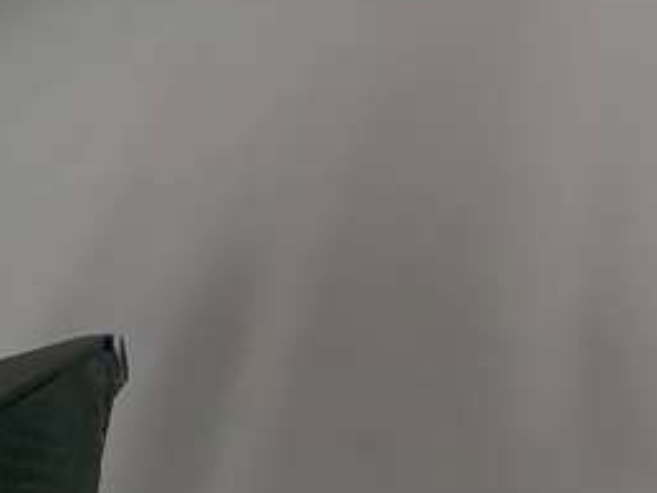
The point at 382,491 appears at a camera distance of 18.5 cm.
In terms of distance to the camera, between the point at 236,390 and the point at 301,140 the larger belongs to the point at 301,140.
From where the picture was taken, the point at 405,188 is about 24.5 cm away.
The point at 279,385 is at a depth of 20.4 cm.
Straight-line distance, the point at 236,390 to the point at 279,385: 0.9 cm.
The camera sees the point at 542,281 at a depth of 22.1 cm.
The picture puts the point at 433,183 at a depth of 24.7 cm.
